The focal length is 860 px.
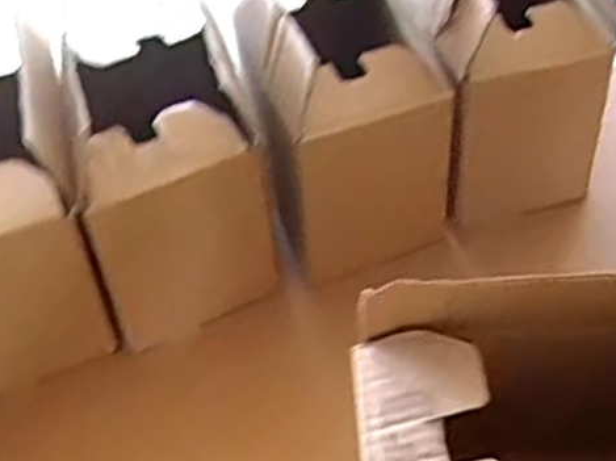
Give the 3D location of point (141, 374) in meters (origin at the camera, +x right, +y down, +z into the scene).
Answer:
(-0.134, 0.116, 0.698)

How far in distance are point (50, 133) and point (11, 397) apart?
0.739 ft

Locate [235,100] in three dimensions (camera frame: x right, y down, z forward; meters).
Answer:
(-0.050, -0.089, 0.586)

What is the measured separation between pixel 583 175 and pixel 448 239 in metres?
0.131

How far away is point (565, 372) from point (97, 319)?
14.13 inches

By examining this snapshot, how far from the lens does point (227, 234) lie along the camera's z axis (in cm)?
66.4

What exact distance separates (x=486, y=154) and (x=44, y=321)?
14.75 inches

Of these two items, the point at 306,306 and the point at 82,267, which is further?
the point at 306,306

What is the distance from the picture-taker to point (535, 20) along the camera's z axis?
0.689 metres

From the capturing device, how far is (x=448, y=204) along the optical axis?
728mm

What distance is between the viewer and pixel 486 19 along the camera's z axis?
0.630 metres

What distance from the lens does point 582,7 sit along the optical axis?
0.732m

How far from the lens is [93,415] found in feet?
2.275

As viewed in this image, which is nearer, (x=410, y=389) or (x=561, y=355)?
(x=410, y=389)

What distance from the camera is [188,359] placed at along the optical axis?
0.707 meters

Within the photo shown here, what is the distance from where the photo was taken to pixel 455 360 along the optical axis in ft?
1.374

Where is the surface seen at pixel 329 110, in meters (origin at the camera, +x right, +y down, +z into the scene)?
(0.016, -0.090, 0.643)

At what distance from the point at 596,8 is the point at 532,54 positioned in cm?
8.1

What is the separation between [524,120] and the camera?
690mm

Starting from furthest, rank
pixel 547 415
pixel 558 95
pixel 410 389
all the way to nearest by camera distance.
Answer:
1. pixel 558 95
2. pixel 547 415
3. pixel 410 389

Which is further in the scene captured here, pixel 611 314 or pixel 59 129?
pixel 59 129

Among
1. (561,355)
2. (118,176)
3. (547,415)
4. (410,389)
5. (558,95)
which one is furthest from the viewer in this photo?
(558,95)

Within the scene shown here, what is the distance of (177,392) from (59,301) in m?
0.125
